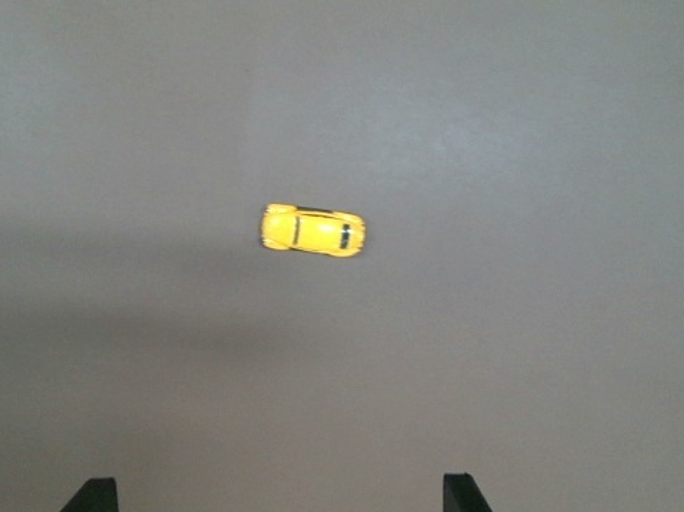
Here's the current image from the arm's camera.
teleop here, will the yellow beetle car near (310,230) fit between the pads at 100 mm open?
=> yes
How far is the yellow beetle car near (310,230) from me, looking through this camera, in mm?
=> ~551 mm
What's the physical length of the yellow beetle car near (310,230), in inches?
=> ~4.2 in
